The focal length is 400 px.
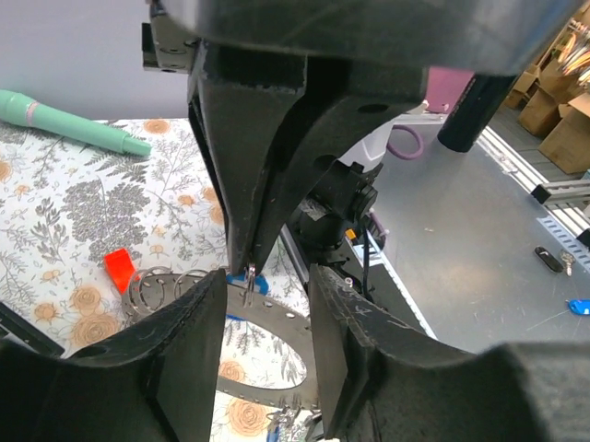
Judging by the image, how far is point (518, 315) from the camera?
1.763 feet

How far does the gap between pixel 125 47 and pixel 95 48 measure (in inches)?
1.68

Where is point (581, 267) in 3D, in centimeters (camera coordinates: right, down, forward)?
(44.8, 7.3, 64.2)

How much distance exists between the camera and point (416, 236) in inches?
23.54

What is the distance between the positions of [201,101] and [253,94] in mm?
14

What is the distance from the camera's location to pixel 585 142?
2537mm

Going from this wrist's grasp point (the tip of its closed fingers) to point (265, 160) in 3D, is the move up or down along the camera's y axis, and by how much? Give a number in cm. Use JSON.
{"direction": "up", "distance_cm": 3.9}

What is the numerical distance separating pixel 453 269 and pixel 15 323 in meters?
0.53

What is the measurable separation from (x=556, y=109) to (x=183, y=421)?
11.199 feet

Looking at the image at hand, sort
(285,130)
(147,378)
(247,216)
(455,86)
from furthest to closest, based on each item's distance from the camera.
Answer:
(455,86) → (247,216) → (285,130) → (147,378)

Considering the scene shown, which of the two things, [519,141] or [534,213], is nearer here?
[534,213]

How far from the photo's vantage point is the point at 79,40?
54.4 cm

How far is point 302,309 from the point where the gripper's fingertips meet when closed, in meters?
0.33

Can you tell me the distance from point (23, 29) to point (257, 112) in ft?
1.95

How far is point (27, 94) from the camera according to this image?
0.56m

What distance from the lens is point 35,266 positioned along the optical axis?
414mm

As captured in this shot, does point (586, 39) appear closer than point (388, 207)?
No

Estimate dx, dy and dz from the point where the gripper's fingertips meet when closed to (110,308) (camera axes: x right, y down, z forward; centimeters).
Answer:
(-18.4, 7.1, 25.6)

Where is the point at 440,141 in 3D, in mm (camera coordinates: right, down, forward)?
(290, -160, 812)

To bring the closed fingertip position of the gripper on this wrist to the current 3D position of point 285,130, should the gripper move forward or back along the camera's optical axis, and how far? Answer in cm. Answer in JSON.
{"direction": "back", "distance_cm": 3.4}

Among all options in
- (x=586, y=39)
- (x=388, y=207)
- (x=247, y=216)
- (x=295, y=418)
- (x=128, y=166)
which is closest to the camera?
(x=247, y=216)

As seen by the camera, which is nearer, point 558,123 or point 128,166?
point 128,166

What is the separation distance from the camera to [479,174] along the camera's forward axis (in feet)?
2.51

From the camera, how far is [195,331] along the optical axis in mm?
89

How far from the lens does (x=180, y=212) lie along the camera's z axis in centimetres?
52.1

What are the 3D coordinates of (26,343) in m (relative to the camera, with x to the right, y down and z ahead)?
(-0.241, 0.110, 0.338)

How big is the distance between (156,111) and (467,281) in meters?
0.56
